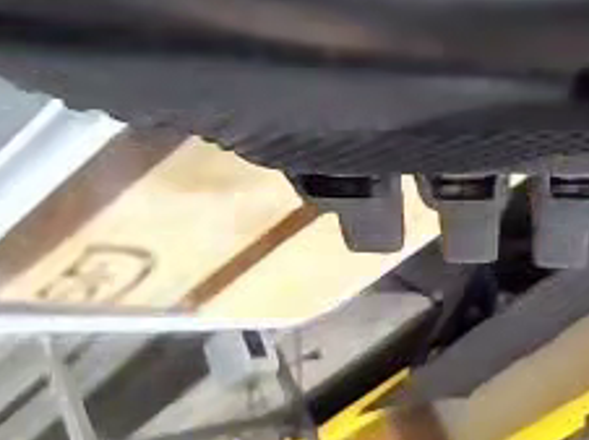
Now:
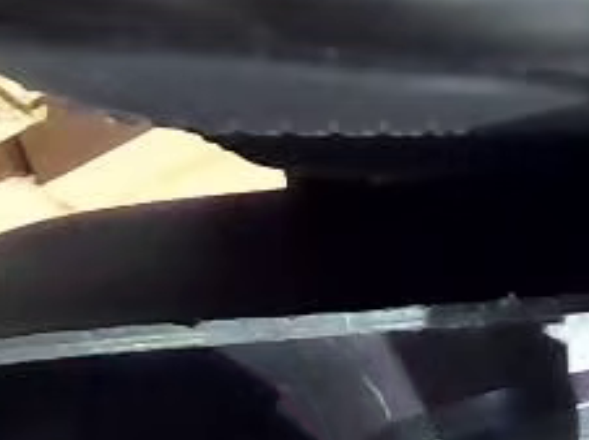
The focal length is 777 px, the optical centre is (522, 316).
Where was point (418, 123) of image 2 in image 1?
on the gripper
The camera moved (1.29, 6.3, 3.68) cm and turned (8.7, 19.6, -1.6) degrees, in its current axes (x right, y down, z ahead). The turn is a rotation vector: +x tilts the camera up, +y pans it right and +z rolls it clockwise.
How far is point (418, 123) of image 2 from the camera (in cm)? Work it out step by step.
Same point in image 1: it moves with the camera, so can't triangulate
Depth by eye: about 6.1 cm
